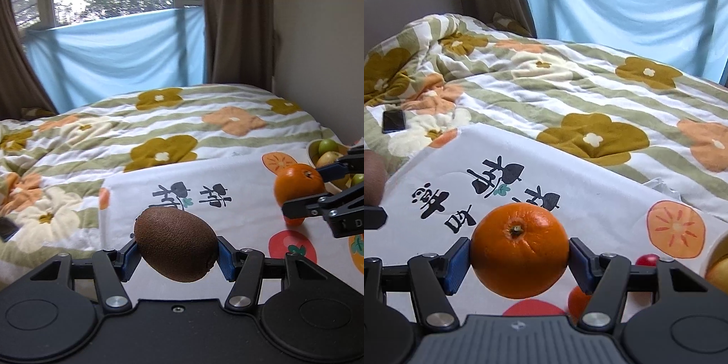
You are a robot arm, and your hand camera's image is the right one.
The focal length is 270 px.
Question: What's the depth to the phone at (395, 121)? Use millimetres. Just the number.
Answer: 806

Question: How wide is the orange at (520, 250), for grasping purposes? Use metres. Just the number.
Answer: 0.049

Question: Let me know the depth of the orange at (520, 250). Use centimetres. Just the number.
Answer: 12.1

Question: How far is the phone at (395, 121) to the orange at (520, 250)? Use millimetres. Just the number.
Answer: 830

